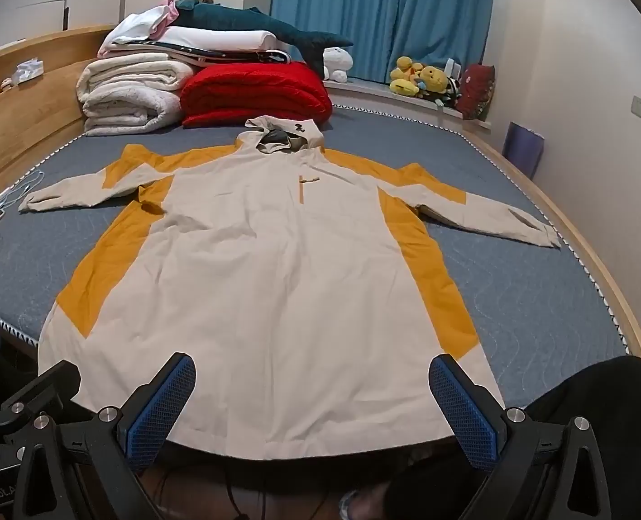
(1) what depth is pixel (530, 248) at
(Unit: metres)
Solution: 0.550 metres
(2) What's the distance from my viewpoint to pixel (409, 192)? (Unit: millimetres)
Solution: 612 millimetres
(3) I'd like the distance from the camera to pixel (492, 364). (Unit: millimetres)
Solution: 299 millimetres
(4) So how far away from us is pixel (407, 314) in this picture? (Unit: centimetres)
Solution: 35.7 centimetres
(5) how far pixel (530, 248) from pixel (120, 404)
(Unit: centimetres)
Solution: 83.9 centimetres
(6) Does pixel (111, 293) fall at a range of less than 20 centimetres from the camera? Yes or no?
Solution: no
